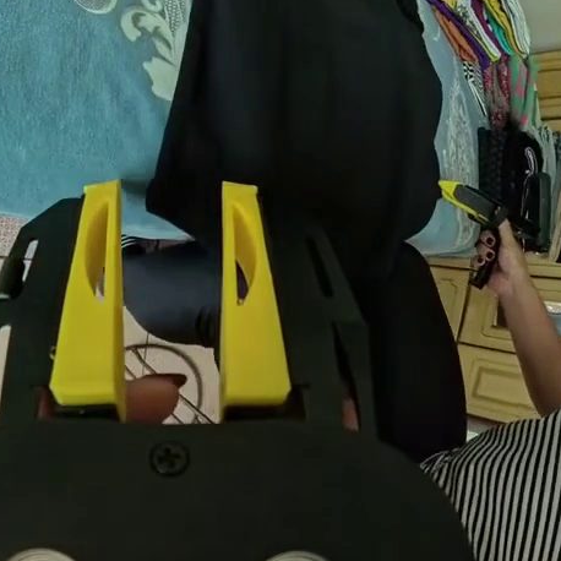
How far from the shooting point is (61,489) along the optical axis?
0.044m

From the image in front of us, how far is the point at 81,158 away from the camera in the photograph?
0.184 m

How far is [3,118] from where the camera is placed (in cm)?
13.9

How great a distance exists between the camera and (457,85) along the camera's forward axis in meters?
1.010

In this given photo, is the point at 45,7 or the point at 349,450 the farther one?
the point at 45,7

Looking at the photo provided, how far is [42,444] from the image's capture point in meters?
0.047

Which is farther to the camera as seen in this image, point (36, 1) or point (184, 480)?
point (36, 1)

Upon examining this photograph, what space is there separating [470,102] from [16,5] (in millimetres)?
1493

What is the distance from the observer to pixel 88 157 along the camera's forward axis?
0.187m

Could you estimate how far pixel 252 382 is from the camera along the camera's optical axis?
0.238 ft

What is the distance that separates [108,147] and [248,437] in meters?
0.207

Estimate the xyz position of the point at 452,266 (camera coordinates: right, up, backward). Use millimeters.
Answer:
(1202, 46, -2341)

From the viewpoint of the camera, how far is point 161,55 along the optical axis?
8.15 inches

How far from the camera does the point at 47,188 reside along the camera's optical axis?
0.178 metres

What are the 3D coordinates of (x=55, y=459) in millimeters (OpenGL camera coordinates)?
(-34, -33, -46)

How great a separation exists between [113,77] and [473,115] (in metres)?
1.439

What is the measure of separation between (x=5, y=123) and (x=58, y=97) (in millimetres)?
38

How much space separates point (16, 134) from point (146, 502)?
207 mm

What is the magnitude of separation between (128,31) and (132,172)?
4.17 inches

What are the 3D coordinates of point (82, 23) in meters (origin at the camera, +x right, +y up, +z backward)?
(-0.122, 0.167, -0.157)
